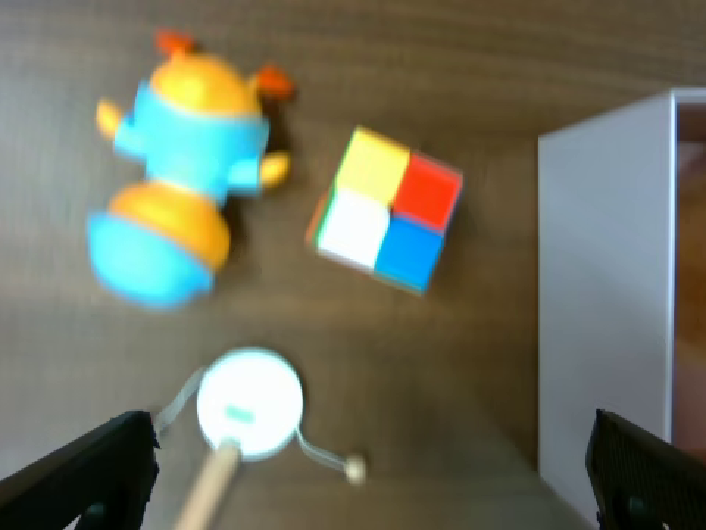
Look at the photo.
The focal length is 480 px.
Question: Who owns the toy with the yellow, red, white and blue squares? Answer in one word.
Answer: Unknown

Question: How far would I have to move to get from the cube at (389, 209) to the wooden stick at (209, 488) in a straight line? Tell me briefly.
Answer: Straight line: 15.5 centimetres.

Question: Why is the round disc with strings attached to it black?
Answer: It's not black; it's white.

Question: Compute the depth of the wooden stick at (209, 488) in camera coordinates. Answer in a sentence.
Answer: The wooden stick at (209, 488) sits about 22.7 centimetres away.

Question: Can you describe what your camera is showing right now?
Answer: Between my two black gripper fingers I see a dark wooden surface with a blue and orange figure toy, a small multicolored puzzle cube, a white disc with a wooden handle and strings, and part of a white open box on the right.

